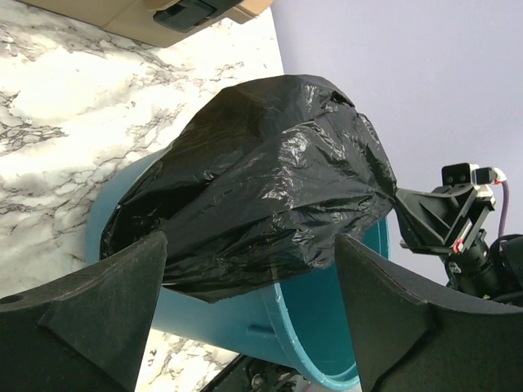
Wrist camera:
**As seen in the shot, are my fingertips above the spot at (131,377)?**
Yes.

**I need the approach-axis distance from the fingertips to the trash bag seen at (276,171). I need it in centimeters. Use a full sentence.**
The forward offset of the trash bag from the gripper's fingertips along the gripper's pointing direction is 4.6 cm.

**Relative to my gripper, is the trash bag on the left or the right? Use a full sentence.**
To reach the trash bag, the hand has to go right.

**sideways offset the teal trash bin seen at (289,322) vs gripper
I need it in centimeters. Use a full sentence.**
Measured sideways from the fingers, the position of the teal trash bin is 2.1 cm right.

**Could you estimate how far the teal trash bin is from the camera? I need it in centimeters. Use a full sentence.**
The range from the camera to the teal trash bin is 18.1 cm.

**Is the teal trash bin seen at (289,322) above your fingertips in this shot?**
No.

